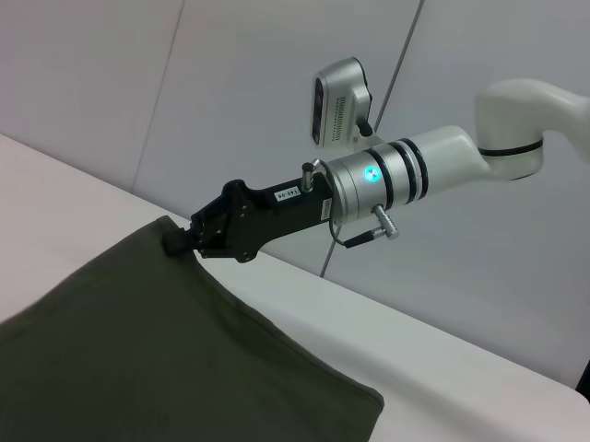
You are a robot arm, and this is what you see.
**Question:** Based on this photo, what's the distance between the spot at 535,423 and the spot at 489,351?
A) 31.3 cm
B) 20.5 cm
C) 13.4 cm
**Answer:** B) 20.5 cm

**Question:** camera to the spot at 316,323 distance pls
A) 142.2 cm
B) 32.4 cm
C) 67.9 cm
**Answer:** C) 67.9 cm

**Question:** Does the spot at 535,423 appear closer to the camera than the spot at 279,170 in this picture?
A) Yes
B) No
**Answer:** A) Yes

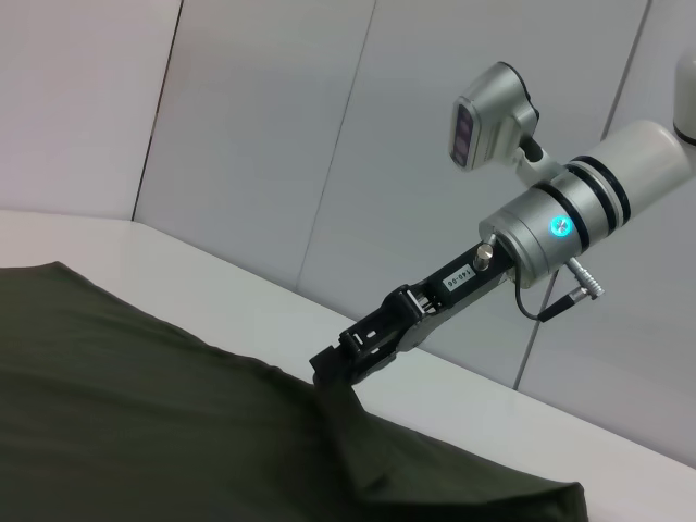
**Question:** Based on this photo, what's the distance between the shirt near 132,404 and the spot at 637,457?
A) 56.1 cm
B) 229.7 cm
C) 113.5 cm
**Answer:** A) 56.1 cm

**Question:** camera to the spot at 611,288 distance pls
A) 164.8 cm
B) 82.0 cm
**Answer:** B) 82.0 cm

**Question:** Does the shirt near 132,404 appear closer to the camera than the spot at 137,362 in this picture?
A) Yes
B) No
**Answer:** A) Yes

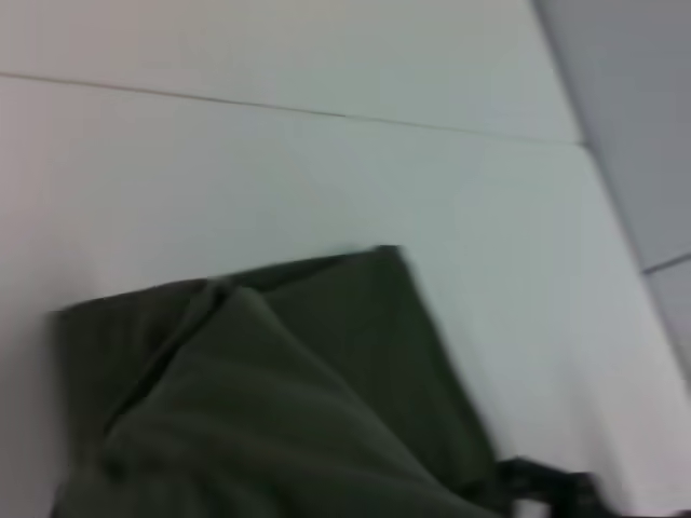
**Question:** Based on this photo, what's the distance between the spot at 95,407 and the spot at 306,168?
A) 52.7 cm
B) 10.9 cm
C) 4.9 cm
D) 23.9 cm
**Answer:** D) 23.9 cm

**Question:** camera to the spot at 306,168 distance pls
A) 28.0 cm
B) 82.9 cm
C) 48.2 cm
D) 16.3 cm
**Answer:** C) 48.2 cm

**Question:** Does the spot at 652,330 appear closer to the camera than the spot at 87,83 in this picture?
A) No
B) Yes
**Answer:** A) No

